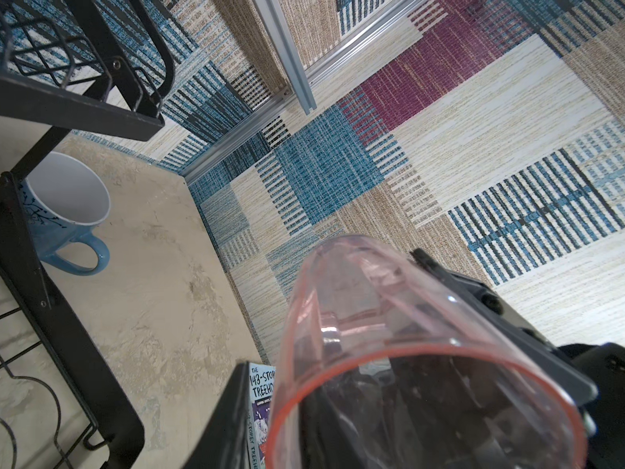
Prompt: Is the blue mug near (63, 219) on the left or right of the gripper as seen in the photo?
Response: Left.

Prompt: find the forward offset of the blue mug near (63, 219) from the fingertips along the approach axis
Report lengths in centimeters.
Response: 15.6 centimeters.

